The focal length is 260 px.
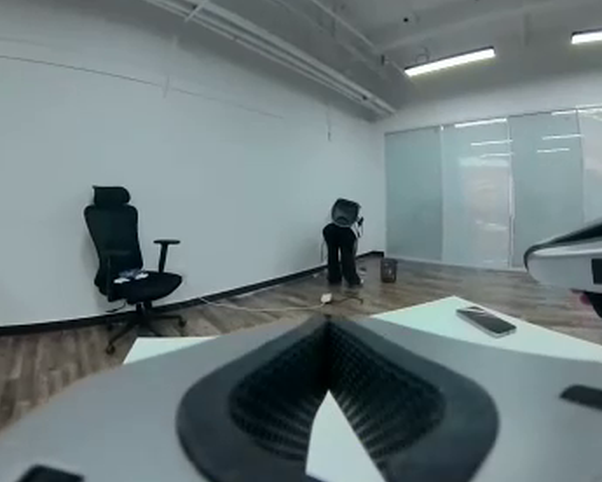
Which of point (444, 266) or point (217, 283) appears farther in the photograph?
point (444, 266)

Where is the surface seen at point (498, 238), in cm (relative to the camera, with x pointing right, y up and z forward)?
(295.5, -6.2, 339.1)

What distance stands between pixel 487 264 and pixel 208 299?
12.823ft

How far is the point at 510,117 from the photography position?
296.0 centimetres

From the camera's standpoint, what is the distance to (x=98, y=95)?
5.436ft

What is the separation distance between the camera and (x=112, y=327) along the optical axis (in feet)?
6.44

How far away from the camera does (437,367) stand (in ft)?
0.23

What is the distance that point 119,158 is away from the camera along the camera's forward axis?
189.9 centimetres

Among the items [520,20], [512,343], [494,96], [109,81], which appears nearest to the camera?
[512,343]

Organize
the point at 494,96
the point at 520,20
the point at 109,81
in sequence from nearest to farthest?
the point at 109,81 → the point at 520,20 → the point at 494,96

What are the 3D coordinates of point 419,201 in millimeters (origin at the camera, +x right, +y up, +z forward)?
(2041, 636, 4227)

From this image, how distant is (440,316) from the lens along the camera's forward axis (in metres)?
0.65

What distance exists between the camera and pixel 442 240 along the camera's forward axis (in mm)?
4031

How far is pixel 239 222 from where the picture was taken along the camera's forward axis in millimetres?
2857

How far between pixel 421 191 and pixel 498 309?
2.50 m

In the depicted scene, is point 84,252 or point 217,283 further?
point 217,283

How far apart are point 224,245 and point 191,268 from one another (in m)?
0.41

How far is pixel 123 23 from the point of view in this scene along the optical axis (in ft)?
5.24

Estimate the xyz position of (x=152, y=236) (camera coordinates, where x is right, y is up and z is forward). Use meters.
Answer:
(-1.312, 0.006, 2.219)

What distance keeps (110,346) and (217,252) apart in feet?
4.34

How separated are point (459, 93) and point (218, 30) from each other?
148.18 inches

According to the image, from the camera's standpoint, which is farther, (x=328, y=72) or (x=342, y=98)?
(x=342, y=98)

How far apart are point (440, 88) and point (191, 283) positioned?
4700 mm
